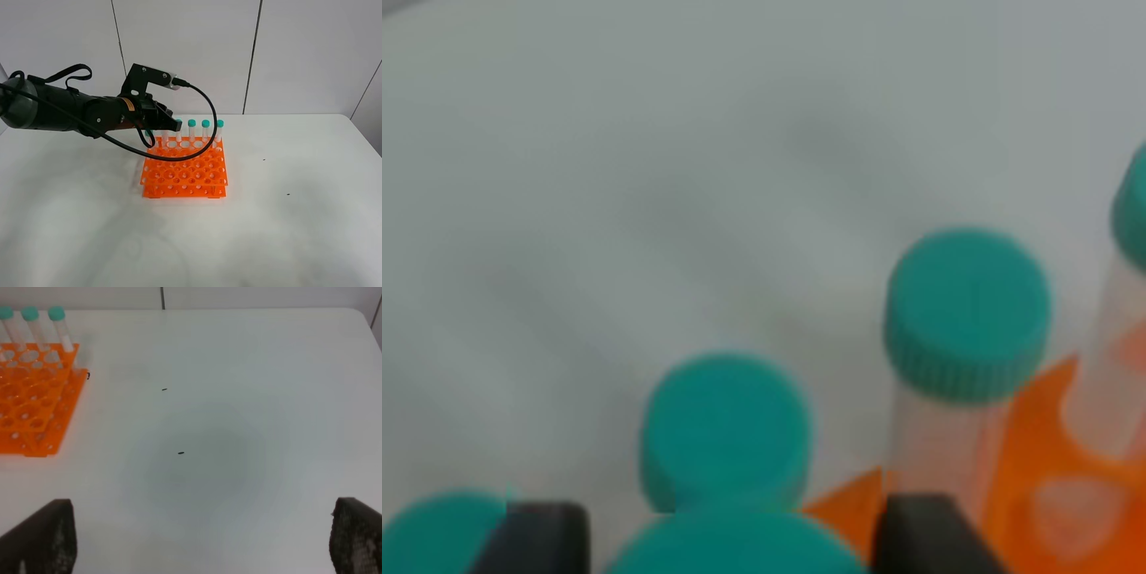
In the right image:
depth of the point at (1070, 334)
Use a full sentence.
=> Measured from the camera, the point at (1070, 334) is 33.0 cm away.
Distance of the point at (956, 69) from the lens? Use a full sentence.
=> The point at (956, 69) lies at roughly 36.9 cm from the camera.
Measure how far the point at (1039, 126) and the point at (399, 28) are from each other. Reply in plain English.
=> Straight-line distance, the point at (1039, 126) to the point at (399, 28): 15.0 cm.
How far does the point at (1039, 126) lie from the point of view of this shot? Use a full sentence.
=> The scene depth at the point at (1039, 126) is 36.1 cm.
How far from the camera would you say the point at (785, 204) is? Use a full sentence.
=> From the viewpoint of this photo, the point at (785, 204) is 34.7 cm away.
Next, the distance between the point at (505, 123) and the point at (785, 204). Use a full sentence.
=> The point at (505, 123) and the point at (785, 204) are 6.7 cm apart.
